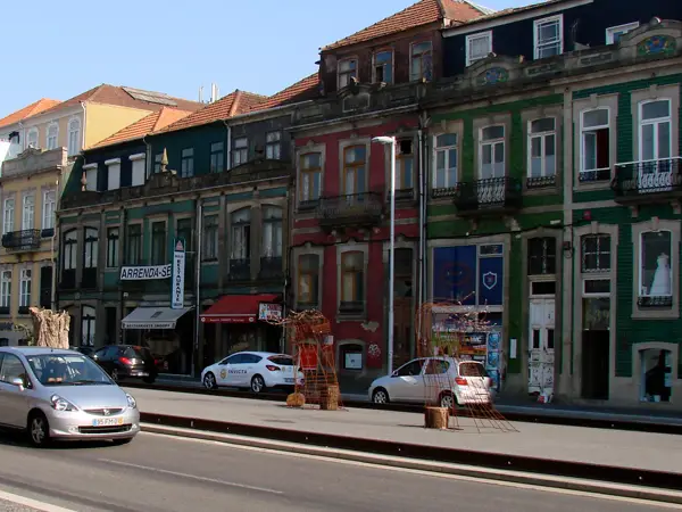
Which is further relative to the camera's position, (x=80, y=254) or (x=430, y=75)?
(x=80, y=254)

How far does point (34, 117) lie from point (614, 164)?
4264cm

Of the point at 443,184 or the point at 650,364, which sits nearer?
the point at 650,364

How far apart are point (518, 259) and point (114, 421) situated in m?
22.0

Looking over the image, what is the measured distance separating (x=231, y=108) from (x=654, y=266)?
2464cm

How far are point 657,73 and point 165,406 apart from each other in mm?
18990

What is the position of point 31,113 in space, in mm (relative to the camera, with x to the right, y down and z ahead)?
(-20954, -9652, 70290)

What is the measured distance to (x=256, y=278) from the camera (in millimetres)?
47478

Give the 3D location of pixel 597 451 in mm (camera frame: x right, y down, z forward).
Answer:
(4418, 3362, 18168)

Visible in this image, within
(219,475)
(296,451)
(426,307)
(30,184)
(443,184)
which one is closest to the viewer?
(219,475)

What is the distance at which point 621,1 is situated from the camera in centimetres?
3639

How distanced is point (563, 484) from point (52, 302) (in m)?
49.4

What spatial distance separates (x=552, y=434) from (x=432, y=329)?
4054 mm

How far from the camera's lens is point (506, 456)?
15.9 meters

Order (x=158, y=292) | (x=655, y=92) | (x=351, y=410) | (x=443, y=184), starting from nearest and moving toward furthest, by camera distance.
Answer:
1. (x=351, y=410)
2. (x=655, y=92)
3. (x=443, y=184)
4. (x=158, y=292)

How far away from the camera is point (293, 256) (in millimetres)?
45556

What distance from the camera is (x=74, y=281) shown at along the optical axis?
58597 mm

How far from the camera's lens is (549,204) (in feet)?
119

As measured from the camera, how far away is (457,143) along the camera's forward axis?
3941 cm

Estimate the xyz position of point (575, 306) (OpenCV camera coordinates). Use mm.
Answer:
(7846, 1692, 35217)

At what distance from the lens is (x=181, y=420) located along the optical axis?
2158cm

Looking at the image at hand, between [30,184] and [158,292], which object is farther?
[30,184]

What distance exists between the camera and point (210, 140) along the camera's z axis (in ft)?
168
